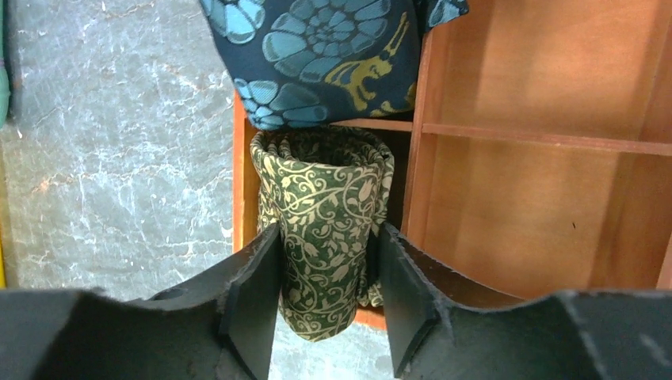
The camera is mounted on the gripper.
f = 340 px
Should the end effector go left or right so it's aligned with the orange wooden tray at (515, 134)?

right

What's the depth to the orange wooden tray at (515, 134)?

11.9 centimetres

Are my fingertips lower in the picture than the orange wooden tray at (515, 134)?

yes

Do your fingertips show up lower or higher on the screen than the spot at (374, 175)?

lower

